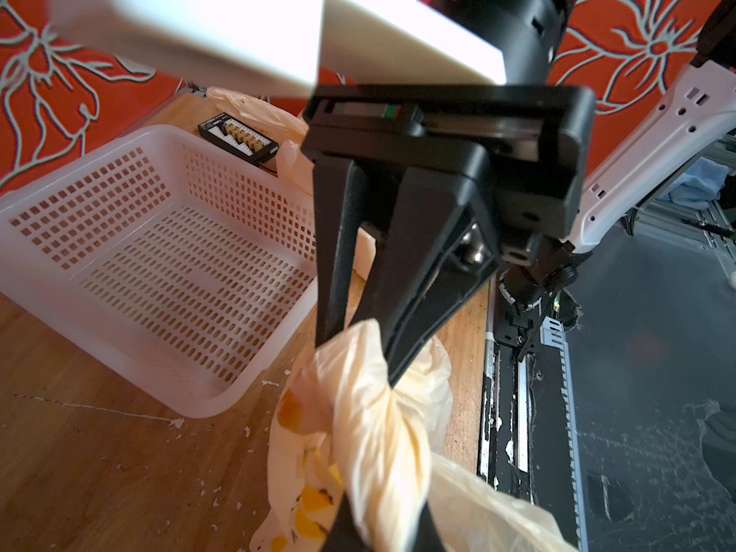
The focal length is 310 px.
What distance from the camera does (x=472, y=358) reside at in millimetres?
441

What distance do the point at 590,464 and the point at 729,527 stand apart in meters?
0.173

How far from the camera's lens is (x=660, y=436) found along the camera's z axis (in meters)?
0.410

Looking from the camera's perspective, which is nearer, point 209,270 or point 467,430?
point 467,430

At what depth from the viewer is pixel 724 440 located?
41.6 cm

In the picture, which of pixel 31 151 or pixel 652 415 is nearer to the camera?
pixel 652 415

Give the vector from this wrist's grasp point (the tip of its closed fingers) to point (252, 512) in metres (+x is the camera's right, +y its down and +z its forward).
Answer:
(-0.121, 0.177, 0.231)

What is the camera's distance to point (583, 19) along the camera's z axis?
45.8 cm

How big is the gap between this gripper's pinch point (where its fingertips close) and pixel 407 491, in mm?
28

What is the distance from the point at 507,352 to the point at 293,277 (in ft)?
1.100

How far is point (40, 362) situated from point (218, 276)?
0.201m

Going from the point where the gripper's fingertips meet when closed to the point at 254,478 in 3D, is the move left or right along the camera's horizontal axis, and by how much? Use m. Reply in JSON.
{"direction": "left", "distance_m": 0.125}

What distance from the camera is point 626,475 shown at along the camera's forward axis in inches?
14.98

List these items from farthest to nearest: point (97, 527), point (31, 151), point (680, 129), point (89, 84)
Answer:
point (89, 84) > point (31, 151) > point (97, 527) > point (680, 129)

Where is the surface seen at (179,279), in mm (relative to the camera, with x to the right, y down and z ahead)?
(-262, 4, 447)

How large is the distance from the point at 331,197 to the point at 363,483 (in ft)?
0.278

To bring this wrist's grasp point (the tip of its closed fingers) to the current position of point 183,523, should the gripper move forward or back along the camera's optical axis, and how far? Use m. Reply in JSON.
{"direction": "forward", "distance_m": 0.221}

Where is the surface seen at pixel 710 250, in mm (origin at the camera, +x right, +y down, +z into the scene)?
(738, -51, 626)

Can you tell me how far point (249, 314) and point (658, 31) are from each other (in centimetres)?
72.8

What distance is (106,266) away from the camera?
443 mm

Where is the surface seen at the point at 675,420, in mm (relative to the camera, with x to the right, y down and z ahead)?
(438, 192, 423)

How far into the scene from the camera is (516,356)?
45.1 centimetres

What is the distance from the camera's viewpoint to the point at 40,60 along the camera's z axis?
47.3cm

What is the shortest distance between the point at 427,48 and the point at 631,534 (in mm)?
519

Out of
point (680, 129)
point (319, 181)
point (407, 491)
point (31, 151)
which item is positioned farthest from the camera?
point (31, 151)

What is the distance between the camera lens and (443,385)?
115mm

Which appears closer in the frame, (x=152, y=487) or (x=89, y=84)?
(x=152, y=487)
